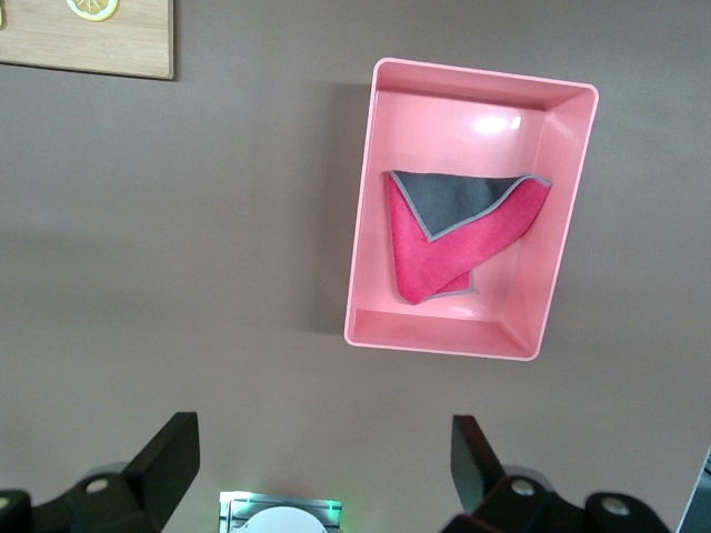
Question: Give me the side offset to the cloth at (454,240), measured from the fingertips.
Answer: 14.3 centimetres to the right or so.

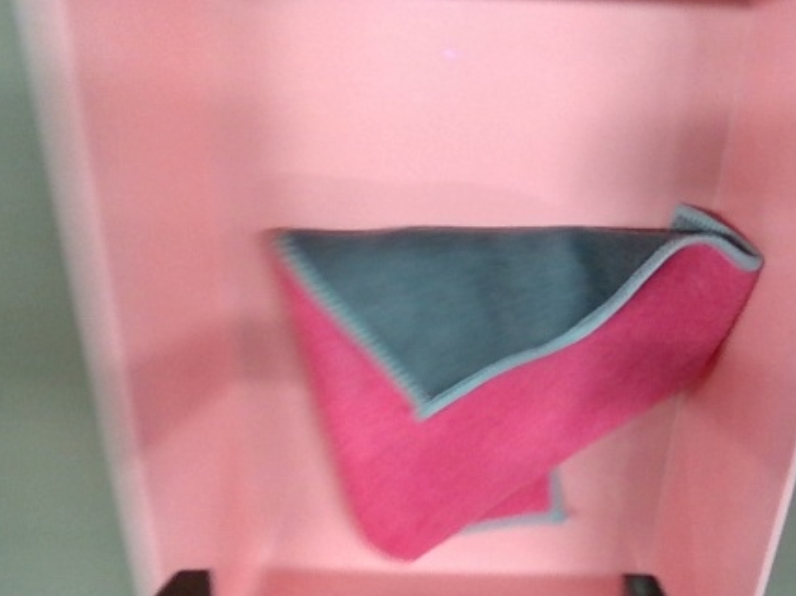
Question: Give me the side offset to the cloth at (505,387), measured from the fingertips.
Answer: 2.8 centimetres to the right or so.

